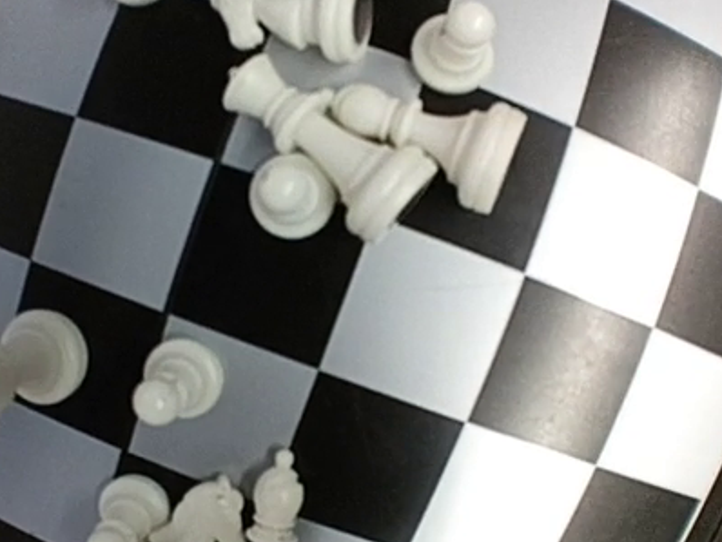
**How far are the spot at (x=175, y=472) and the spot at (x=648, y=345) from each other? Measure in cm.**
about 10.3 cm

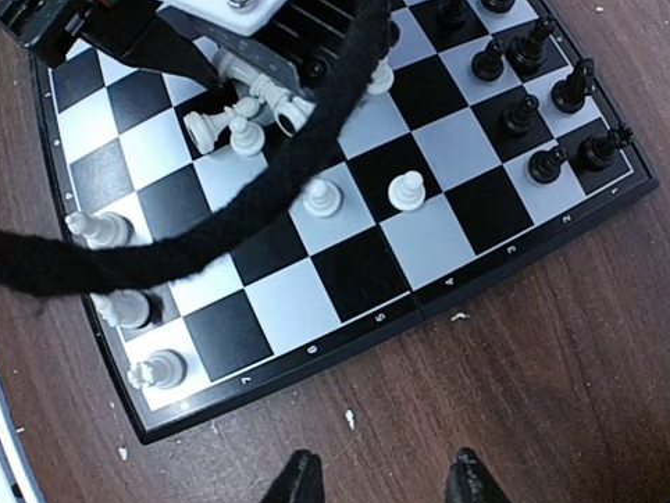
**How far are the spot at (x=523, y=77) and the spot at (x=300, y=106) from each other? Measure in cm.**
about 11.0 cm

